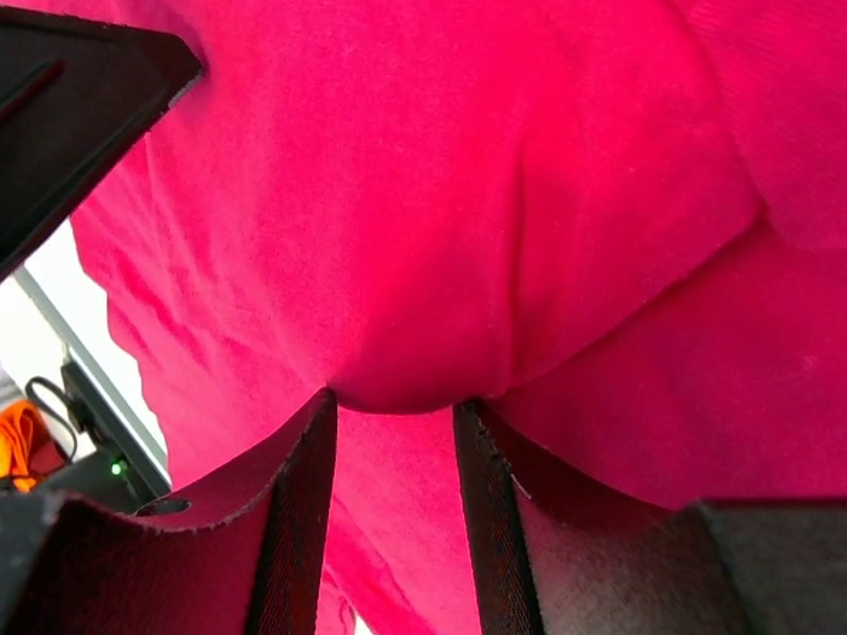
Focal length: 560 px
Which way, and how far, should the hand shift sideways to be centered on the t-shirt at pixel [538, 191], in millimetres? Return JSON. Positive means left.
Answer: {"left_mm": -27}
